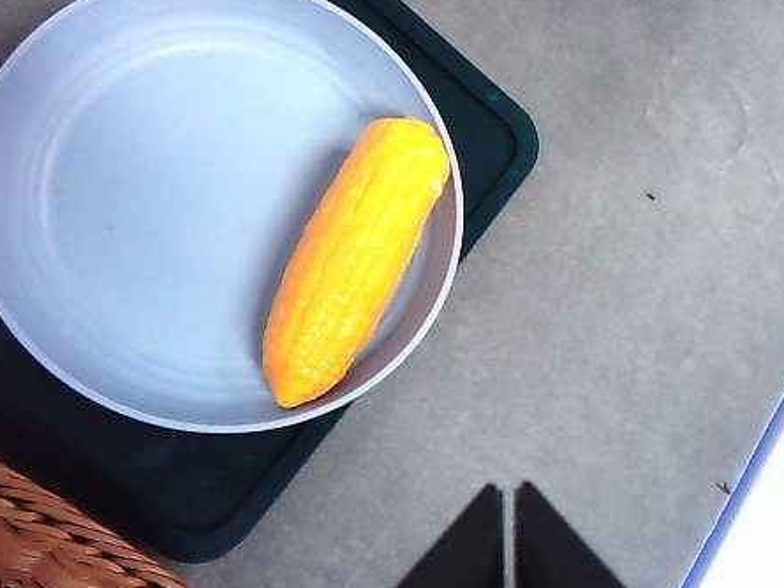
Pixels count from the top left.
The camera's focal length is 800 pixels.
(1) teleop here, will the corn at [356, 259] fit between the pads at 27 mm open?
Solution: nope
(2) wondering how long the corn at [356, 259] is
Solution: Approximately 140 mm.
(3) Range to the plate at [127, 171]?
Solution: About 361 mm.
(4) Find the depth of the corn at [356, 259].
Solution: The depth is 340 mm.
